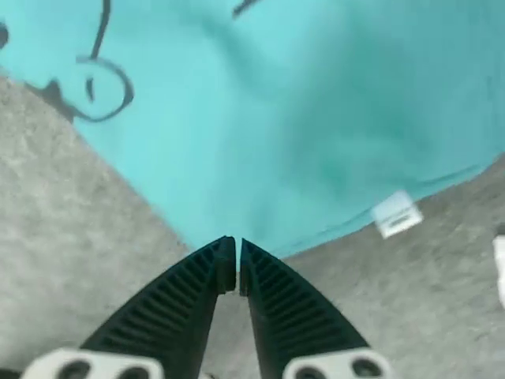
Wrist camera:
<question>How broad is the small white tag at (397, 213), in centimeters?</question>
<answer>2.0 cm</answer>
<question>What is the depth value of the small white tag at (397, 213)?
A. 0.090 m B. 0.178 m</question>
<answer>B</answer>
